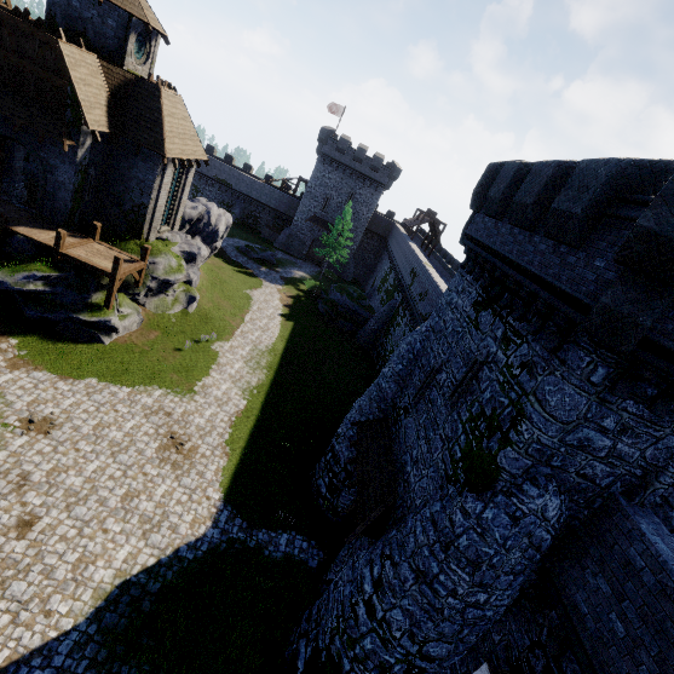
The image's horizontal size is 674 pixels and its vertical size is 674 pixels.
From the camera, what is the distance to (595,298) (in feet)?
24.2

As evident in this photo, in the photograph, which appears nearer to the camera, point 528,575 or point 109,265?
point 528,575

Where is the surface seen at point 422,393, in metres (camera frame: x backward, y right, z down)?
(-14.38, 3.22, 2.13)

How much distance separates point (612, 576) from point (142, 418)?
61.0 feet

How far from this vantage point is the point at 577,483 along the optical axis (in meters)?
8.77

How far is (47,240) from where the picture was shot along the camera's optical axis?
68.7 ft

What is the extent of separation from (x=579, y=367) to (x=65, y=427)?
18772 mm

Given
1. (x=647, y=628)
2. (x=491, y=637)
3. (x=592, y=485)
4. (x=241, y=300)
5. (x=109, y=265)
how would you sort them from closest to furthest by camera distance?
(x=647, y=628), (x=592, y=485), (x=491, y=637), (x=109, y=265), (x=241, y=300)

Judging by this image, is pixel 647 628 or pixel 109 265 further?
pixel 109 265

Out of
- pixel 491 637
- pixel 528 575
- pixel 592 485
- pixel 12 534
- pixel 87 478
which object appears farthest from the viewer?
pixel 87 478

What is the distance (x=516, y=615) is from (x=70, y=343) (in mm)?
22847

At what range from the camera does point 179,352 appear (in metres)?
24.4

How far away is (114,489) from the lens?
15040 mm

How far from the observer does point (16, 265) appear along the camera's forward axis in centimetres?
1960

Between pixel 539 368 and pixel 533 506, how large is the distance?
3113 millimetres

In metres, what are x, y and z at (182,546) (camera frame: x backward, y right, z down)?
(-14.41, -5.78, 7.82)

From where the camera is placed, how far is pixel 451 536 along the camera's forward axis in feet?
30.2

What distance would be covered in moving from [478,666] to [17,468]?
16700 millimetres

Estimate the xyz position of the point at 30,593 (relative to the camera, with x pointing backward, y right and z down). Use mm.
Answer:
(-11304, -8919, 7482)

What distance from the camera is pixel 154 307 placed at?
25.7 metres

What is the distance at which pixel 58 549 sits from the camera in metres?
12.5

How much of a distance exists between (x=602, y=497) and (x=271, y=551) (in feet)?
41.1

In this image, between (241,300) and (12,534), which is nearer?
(12,534)
